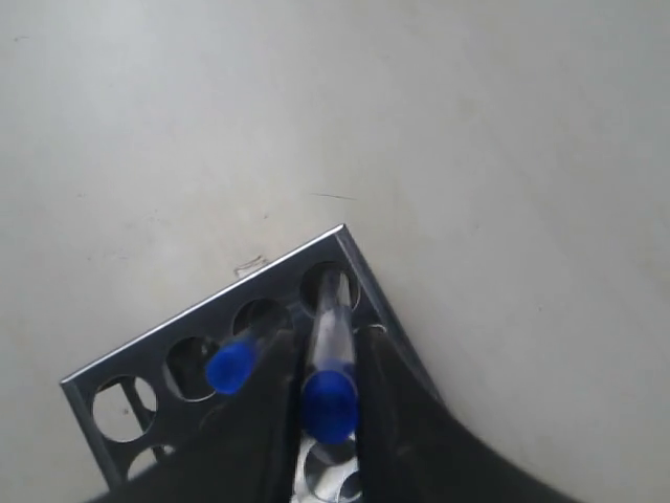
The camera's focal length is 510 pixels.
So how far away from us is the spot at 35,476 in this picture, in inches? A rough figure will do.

It's 10 in away.

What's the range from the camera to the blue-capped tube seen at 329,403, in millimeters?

Looks like 95 mm.

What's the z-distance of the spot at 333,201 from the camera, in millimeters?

I'd say 274 mm.

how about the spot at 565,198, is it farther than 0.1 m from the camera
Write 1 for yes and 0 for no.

1

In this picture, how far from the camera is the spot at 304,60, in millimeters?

It's about 286 mm away.

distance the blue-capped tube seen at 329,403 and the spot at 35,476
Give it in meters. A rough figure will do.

Looks like 0.23 m.

